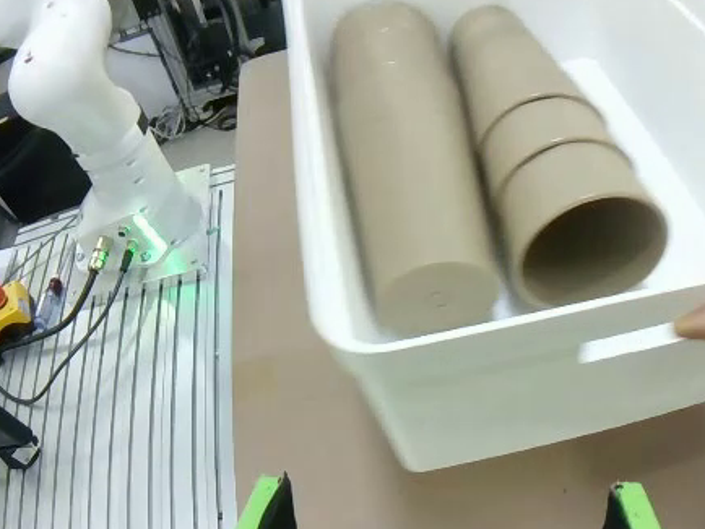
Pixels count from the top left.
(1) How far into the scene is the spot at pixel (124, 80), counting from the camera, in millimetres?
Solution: It's about 2321 mm away.
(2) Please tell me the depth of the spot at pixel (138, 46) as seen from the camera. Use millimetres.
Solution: Close to 2228 mm.
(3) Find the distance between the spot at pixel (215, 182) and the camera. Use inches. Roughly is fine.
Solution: Roughly 38 in from the viewpoint.
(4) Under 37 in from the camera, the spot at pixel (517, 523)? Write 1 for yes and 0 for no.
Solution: 1
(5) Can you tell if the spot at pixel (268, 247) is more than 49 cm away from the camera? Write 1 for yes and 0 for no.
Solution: 1
